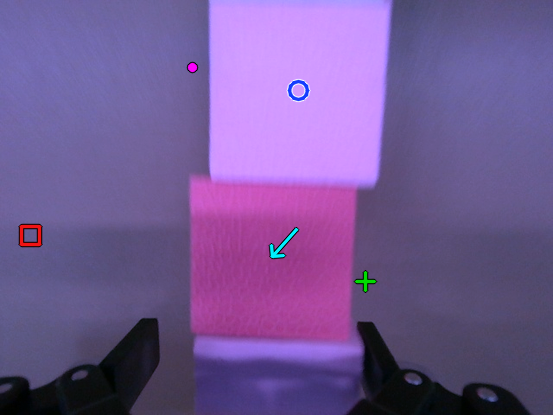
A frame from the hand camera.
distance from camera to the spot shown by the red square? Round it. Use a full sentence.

The z-distance from the camera to the spot shown by the red square is 19 cm.

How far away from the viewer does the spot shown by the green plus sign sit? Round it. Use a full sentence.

The spot shown by the green plus sign appears at a camera distance of 19 cm.

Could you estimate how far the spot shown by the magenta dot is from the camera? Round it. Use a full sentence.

The spot shown by the magenta dot has a depth from the camera of 17 cm.

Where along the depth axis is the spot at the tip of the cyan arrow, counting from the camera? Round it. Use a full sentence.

Seen from the camera, the spot at the tip of the cyan arrow lies at a depth of 12 cm.

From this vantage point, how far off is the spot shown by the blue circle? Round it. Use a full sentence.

In camera coordinates, the spot shown by the blue circle has a depth of 11 cm.

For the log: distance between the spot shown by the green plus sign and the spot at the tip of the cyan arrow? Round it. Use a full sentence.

In the real scene, the spot shown by the green plus sign and the spot at the tip of the cyan arrow are separated by 8 cm, point to point.

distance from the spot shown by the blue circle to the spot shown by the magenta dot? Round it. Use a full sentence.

The 3D distance between the spot shown by the blue circle and the spot shown by the magenta dot comes to 9 cm.

